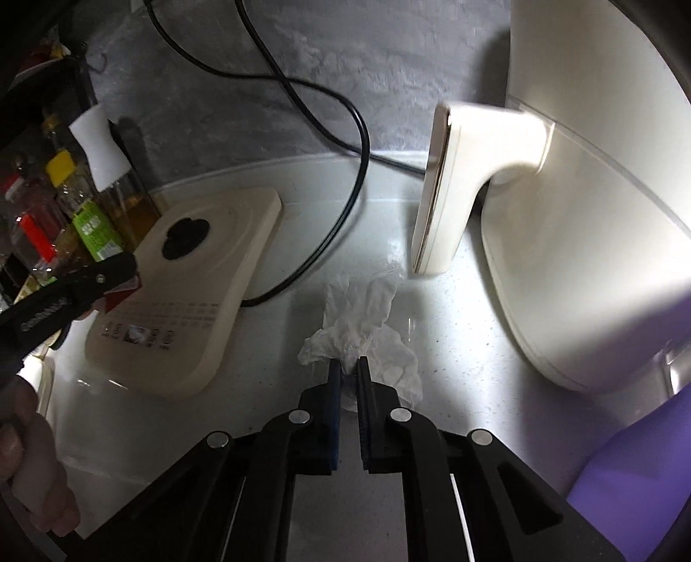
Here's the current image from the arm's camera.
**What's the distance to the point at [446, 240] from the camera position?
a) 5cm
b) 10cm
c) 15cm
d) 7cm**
c

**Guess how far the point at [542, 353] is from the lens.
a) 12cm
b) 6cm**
a

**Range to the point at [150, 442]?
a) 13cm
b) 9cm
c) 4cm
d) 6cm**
a

